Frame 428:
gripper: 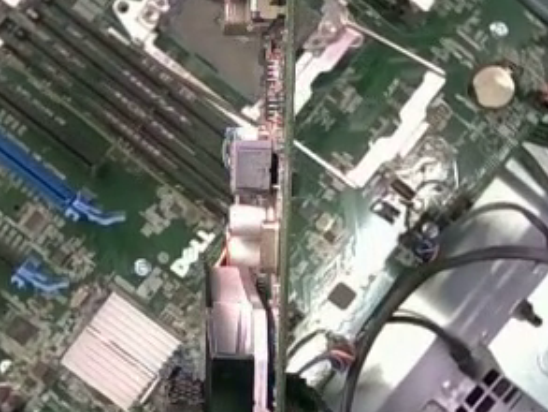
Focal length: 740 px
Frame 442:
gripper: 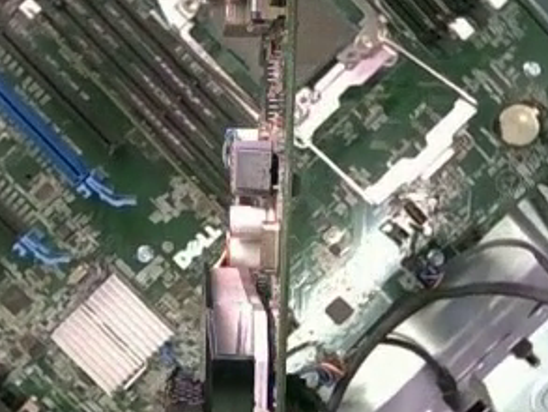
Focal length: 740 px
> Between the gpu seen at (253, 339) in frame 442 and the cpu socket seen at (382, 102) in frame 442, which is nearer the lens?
Pretty sure it's the gpu.
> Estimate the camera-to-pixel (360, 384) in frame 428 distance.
Its depth is about 0.387 m.
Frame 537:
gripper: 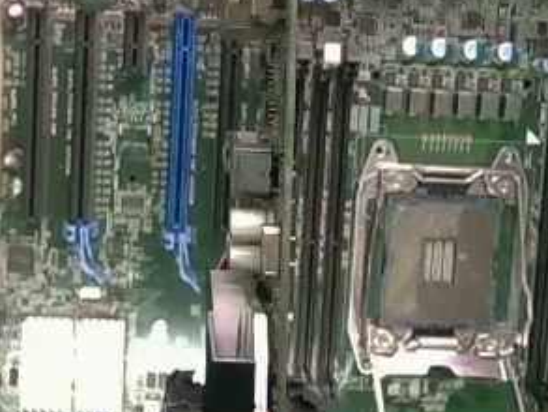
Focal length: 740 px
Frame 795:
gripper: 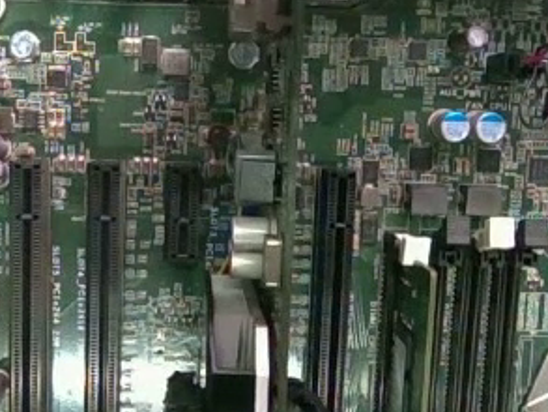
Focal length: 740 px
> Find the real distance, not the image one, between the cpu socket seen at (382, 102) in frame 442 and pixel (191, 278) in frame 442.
Somewhere around 0.124 m.
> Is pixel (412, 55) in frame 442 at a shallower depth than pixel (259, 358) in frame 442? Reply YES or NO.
NO
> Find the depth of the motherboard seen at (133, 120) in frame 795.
The motherboard seen at (133, 120) in frame 795 sits about 0.194 m away.
